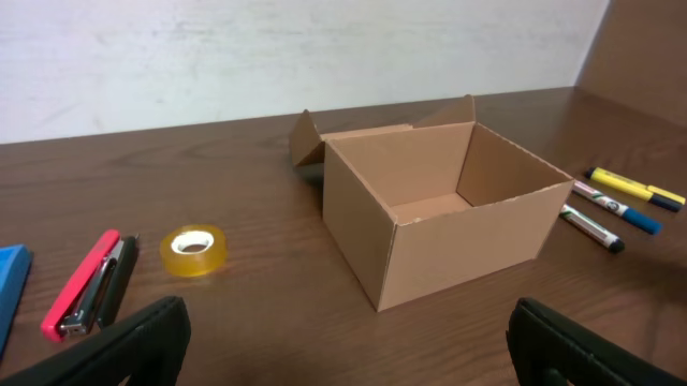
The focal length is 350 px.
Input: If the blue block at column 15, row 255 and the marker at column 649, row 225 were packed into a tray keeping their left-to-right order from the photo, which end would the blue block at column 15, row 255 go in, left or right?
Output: Left.
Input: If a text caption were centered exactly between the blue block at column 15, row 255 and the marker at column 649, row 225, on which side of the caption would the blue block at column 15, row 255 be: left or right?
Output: Left.
